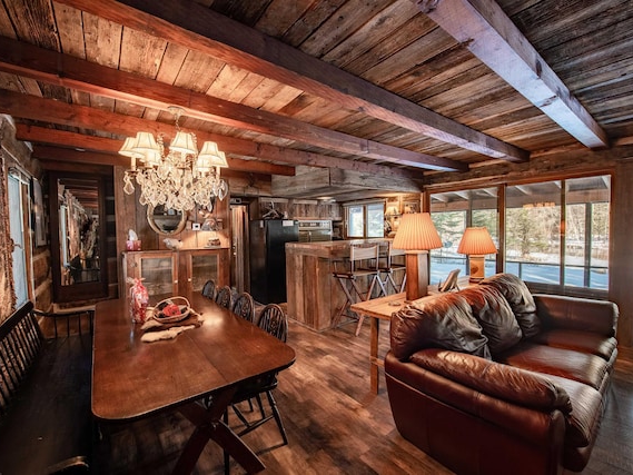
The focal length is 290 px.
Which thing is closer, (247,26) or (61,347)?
(247,26)

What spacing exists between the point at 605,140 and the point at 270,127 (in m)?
3.54

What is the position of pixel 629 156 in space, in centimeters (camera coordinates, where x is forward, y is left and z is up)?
(321, -351, 91)

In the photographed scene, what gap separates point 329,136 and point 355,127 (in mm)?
262

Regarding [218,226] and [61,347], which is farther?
[218,226]

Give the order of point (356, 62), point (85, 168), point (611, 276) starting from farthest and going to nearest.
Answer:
point (85, 168), point (611, 276), point (356, 62)

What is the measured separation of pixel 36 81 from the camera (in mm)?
2015

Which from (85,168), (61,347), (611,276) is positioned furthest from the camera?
(85,168)

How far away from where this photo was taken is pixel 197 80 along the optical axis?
1.93 m

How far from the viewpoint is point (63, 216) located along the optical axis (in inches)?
159

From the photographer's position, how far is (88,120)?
7.74ft

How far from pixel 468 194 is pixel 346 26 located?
486 cm

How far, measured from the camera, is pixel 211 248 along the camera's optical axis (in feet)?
15.2

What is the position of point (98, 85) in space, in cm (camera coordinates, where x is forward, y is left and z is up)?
(172, 125, 88)

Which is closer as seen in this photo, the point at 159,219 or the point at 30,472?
the point at 30,472

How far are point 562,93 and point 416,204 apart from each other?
4051 millimetres

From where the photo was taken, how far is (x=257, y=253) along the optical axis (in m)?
5.86

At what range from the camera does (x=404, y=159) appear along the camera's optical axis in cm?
364

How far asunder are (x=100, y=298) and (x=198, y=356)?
358cm

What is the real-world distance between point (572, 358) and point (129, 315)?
3426mm

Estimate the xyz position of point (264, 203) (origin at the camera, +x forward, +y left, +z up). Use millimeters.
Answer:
(6050, 1058, 706)

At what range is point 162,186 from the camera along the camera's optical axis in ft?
8.71

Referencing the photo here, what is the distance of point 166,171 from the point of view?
2.52 meters
